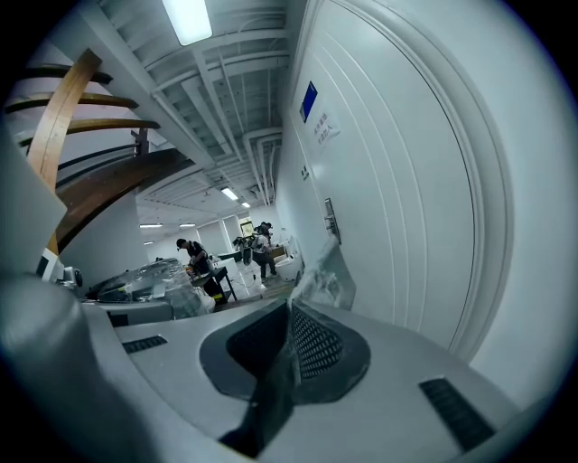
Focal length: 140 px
1. Could you figure out which of the point at (358, 155) and the point at (376, 136) is farther away?
The point at (358, 155)
2. Find a white wall and give the pixel.
(406, 209)
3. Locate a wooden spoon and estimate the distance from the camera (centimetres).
No wooden spoon visible
4. Between the point at (237, 139) and the point at (256, 207), which is at greater depth?
The point at (256, 207)
